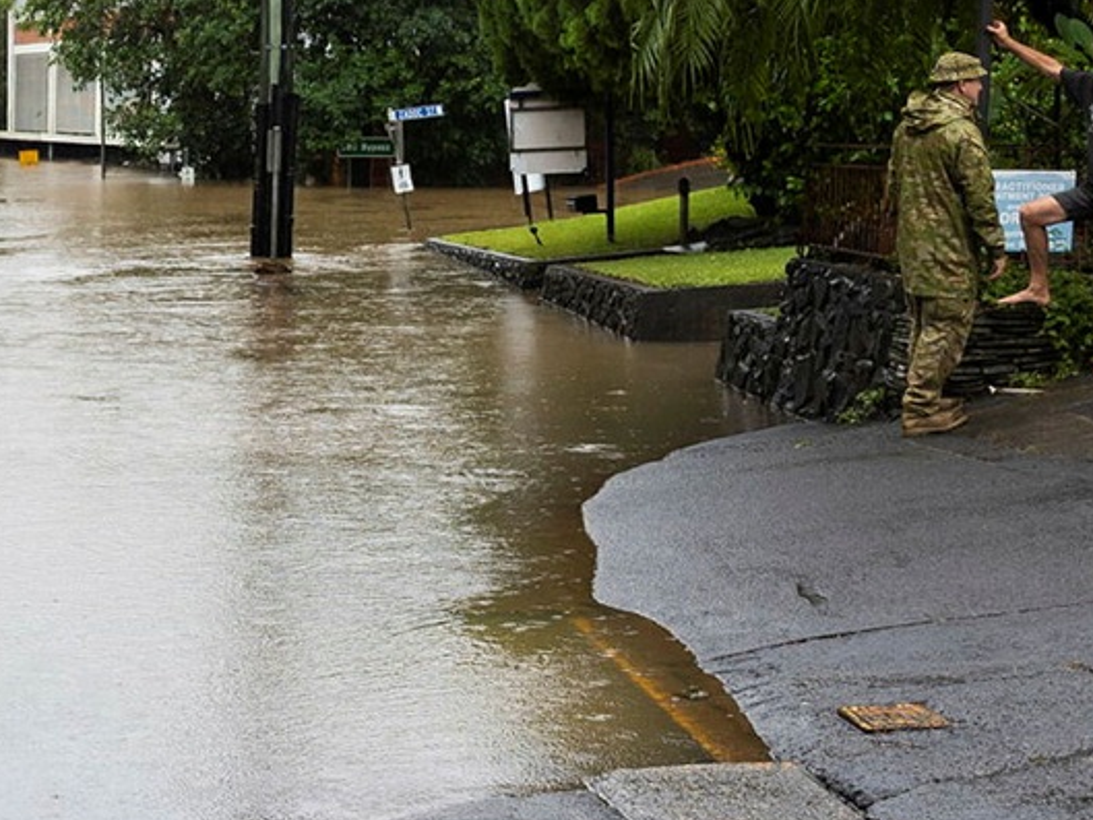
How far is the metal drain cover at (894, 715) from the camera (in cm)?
712.5
